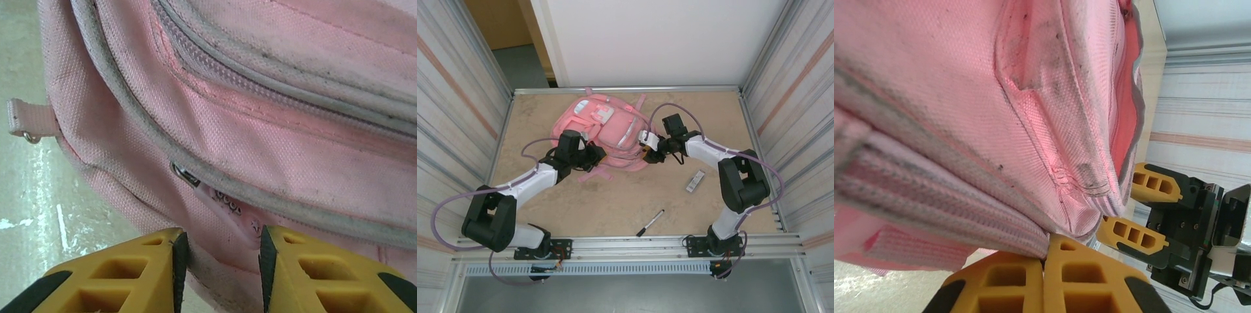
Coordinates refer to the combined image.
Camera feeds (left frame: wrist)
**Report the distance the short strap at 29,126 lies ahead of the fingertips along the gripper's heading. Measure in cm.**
About 1.2 centimetres.

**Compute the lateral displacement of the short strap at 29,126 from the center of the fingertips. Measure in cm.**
6.1 centimetres to the left, more or less.

